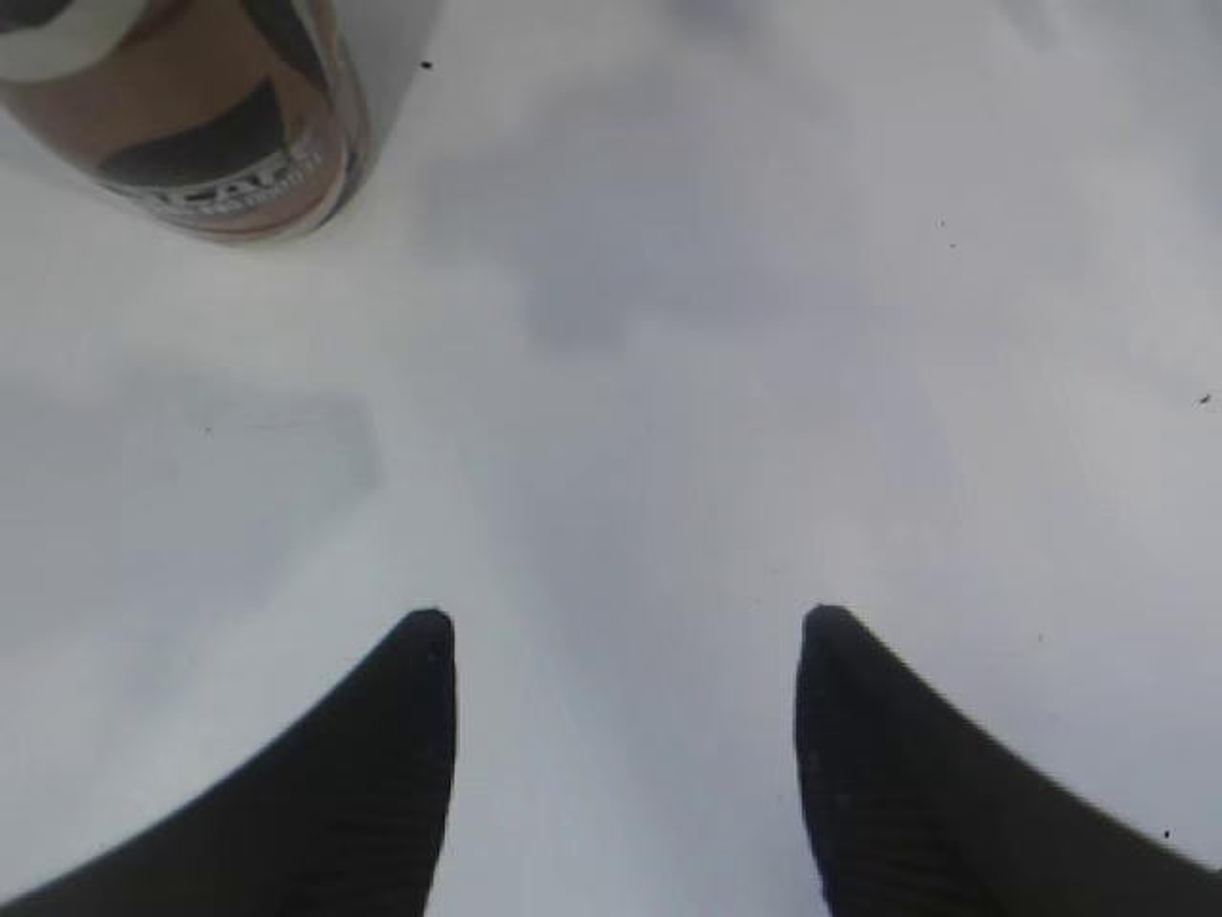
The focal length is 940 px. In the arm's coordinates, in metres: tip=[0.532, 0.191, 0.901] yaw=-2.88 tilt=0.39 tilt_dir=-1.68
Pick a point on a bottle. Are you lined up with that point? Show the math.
Bottle: pixel (214, 113)
Going straight down, the gripper lands at: (551, 547)
Offset right in the picture ≈ -0.060 m
Offset up in the picture ≈ 0.080 m
Picture right, in the arm's axes = (cos(yaw), sin(yaw)) = (cos(-2.88), sin(-2.88)) = (-0.966, -0.259)
Picture up, in the arm's axes = (-sin(yaw), cos(yaw)) = (0.259, -0.966)
Move = offset right × picture right + offset up × picture up = -0.060 × (-0.966, -0.259) + 0.080 × (0.259, -0.966) = (0.079, -0.062) m
New position = tip + move = (0.532, 0.191) + (0.079, -0.062) = (0.611, 0.129) m
Length of the move = √(0.079² + (-0.062)²) = 0.100 m
Lined up (within 0.02 m)? 0.100 ≥ 0.02, so no
